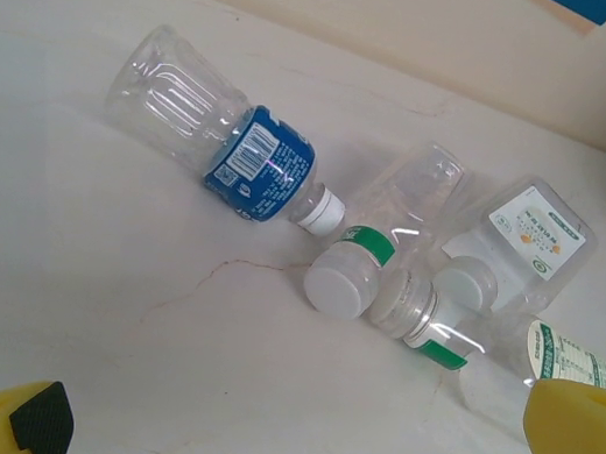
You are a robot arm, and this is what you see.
**Estimate the distance between the camera and the table near [55, 257]. Round it.**
about 23 centimeters

**The loose bottles near [347, 276] to the table near [55, 257], how far? Round it.**
about 15 centimeters

**Let me know the depth of point [395, 320]. Round it.**
about 26 centimeters

**The loose bottles near [347, 276] and point [429, 167]: which one is nearer to the camera?**
the loose bottles near [347, 276]

**What distance separates point [450, 360] from point [283, 116]? Round it.**
about 23 centimeters

